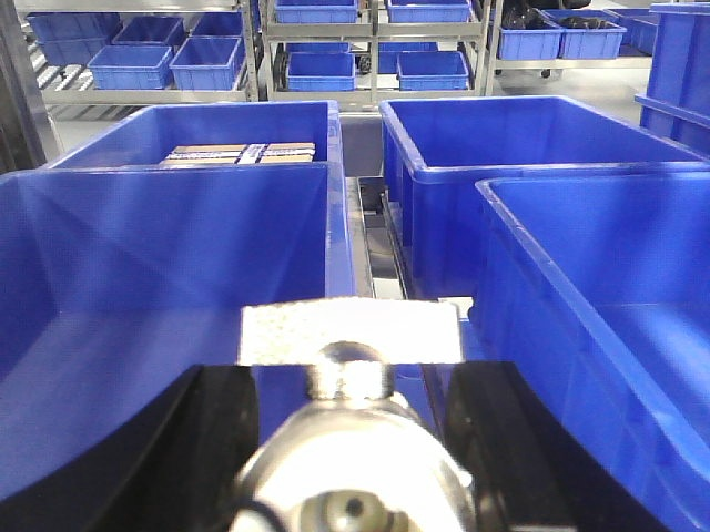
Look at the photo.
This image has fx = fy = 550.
the spot at x=277, y=456 camera depth	9.8 centimetres
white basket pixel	not in view
camera-to-blue box at pixel x=166, y=288 distance	61.9 centimetres
